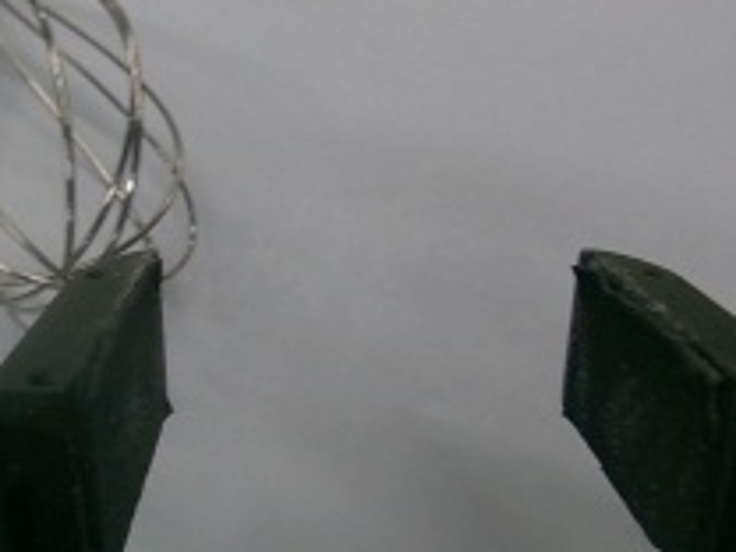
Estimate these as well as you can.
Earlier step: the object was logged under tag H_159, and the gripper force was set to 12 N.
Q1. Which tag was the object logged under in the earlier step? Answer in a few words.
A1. H_159

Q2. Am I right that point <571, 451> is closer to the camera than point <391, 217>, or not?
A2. Yes.

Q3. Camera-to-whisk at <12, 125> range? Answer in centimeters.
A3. 16.7 cm.

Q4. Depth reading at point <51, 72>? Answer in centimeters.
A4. 17.6 cm.

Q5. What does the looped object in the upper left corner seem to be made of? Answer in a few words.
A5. Shiny metal wire

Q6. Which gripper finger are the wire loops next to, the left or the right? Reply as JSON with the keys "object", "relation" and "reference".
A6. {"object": "wire loops", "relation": "next to", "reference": "left gripper finger"}

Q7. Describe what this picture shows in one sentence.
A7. Two dark gripper fingers are open above a plain pale grey surface, with looped metal wires like those of a whisk at the upper left.

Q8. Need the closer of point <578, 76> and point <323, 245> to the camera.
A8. Point <323, 245>.

